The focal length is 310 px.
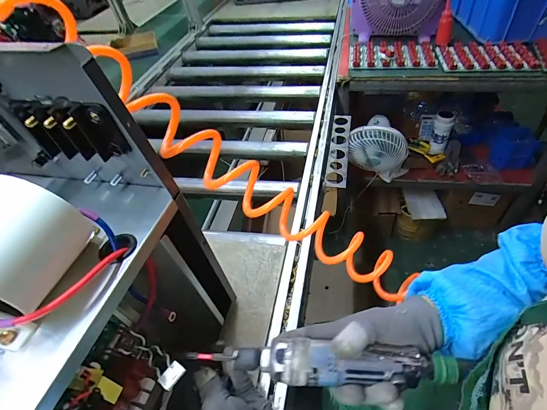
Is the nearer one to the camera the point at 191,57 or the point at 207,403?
the point at 207,403

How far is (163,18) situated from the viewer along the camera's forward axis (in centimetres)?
155.3

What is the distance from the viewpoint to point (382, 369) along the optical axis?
28.1cm

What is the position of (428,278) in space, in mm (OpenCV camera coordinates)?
(180, 85, 338)

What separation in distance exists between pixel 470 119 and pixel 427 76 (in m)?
0.509

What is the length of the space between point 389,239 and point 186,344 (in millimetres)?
1054

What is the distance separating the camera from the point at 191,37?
131.0cm

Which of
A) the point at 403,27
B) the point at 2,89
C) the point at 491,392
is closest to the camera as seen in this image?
the point at 491,392

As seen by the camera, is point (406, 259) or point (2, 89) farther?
point (406, 259)

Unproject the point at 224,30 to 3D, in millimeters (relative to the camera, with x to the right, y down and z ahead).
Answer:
(-203, -753, 1361)

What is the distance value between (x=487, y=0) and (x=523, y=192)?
0.679 meters

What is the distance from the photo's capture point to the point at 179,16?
1.514 metres

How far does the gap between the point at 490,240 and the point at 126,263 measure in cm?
142.6

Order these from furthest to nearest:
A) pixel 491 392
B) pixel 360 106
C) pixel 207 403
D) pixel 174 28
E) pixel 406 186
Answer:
pixel 174 28
pixel 360 106
pixel 406 186
pixel 207 403
pixel 491 392

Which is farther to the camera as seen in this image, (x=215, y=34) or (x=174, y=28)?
(x=174, y=28)

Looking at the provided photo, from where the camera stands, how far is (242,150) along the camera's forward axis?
80.8cm

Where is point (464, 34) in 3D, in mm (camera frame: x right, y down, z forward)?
(647, -579, 971)

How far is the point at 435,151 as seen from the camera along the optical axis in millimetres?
1150

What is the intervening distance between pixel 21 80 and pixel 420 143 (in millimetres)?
1219

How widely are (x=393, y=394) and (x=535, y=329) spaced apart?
0.132 metres

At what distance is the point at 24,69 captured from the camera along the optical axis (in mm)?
277

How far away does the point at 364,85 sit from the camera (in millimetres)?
901

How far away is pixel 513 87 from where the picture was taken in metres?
0.801
